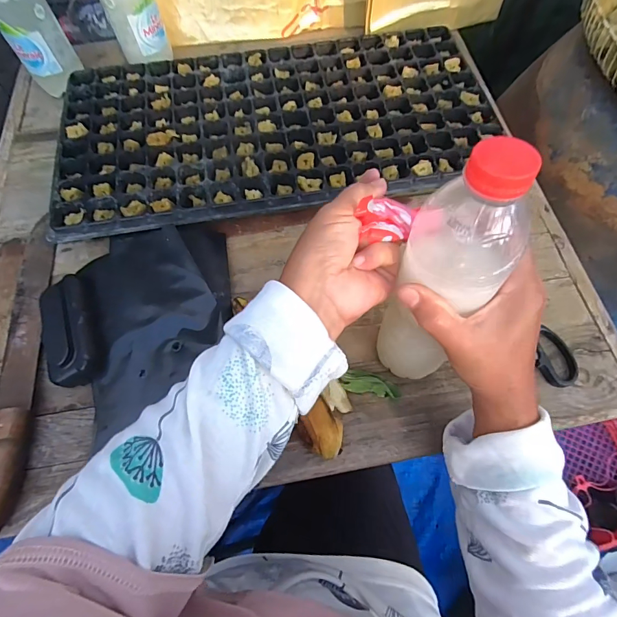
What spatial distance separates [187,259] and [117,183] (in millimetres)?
130

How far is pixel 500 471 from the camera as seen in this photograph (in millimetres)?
256

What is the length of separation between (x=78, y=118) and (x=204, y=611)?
52.7 cm

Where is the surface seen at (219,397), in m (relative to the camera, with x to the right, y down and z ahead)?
(-0.051, 0.051, 0.214)

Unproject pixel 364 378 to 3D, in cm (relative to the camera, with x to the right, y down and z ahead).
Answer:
(5.3, 6.6, 35.2)

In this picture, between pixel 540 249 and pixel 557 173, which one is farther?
pixel 557 173

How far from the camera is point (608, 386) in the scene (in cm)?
36.2

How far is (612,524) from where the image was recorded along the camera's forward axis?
883mm

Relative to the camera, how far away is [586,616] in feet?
0.78

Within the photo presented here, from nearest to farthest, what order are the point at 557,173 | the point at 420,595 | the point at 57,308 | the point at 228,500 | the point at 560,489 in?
the point at 228,500, the point at 560,489, the point at 57,308, the point at 420,595, the point at 557,173

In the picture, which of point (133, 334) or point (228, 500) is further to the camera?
point (133, 334)

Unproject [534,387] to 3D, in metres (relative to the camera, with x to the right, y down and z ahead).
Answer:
(0.155, 0.054, 0.255)

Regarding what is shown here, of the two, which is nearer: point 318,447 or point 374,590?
point 318,447

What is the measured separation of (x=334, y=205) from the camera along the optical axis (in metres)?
0.25

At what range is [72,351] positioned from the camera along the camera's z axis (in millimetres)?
336

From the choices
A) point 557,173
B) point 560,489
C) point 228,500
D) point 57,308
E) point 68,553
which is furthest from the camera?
point 557,173

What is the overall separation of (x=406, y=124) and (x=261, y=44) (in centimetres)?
29.4

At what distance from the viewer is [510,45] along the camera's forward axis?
83.7cm

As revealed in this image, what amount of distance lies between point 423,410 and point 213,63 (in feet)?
1.68

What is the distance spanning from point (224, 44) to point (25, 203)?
1.230ft

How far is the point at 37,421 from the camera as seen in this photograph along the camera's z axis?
33.8 cm

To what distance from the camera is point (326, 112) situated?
459 mm

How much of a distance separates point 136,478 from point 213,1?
0.64 metres
